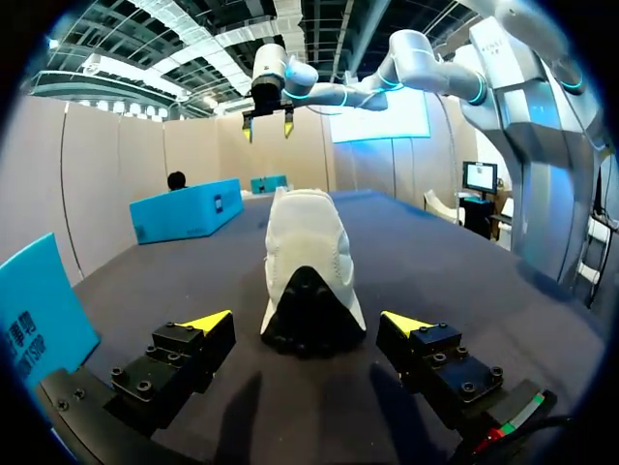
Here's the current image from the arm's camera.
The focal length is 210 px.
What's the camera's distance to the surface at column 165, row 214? about 19.1 in
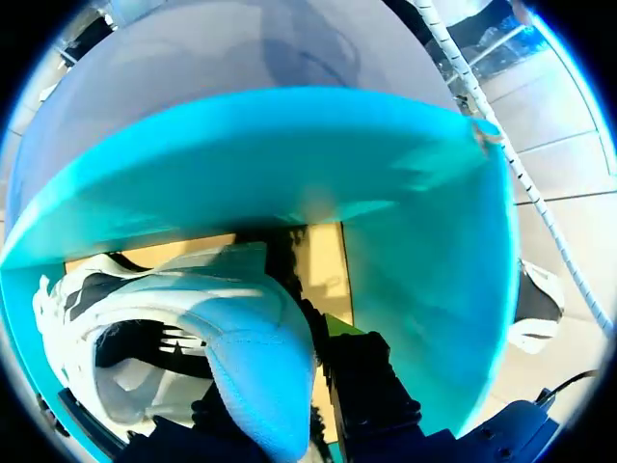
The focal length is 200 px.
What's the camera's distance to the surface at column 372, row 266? about 4.8 in
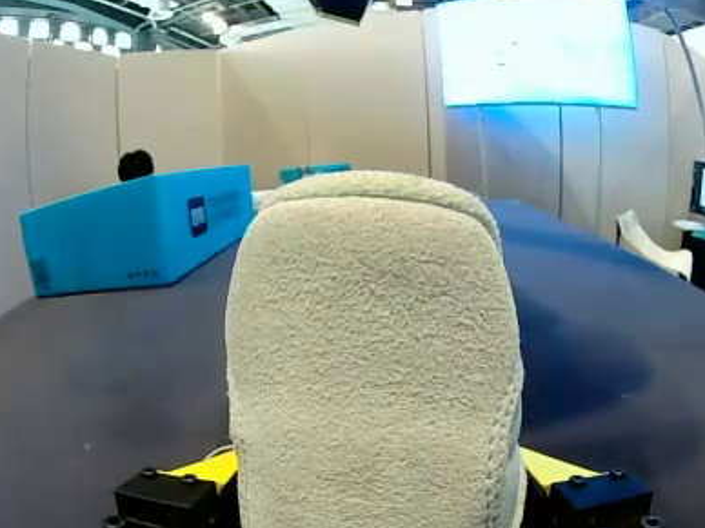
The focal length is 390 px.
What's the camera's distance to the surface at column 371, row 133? about 92.1 in
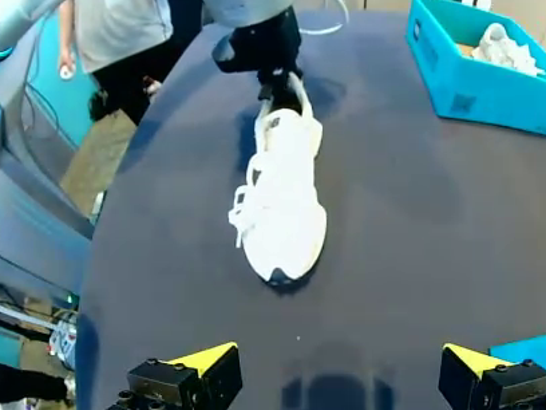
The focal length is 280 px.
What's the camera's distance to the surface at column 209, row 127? about 20.9 in
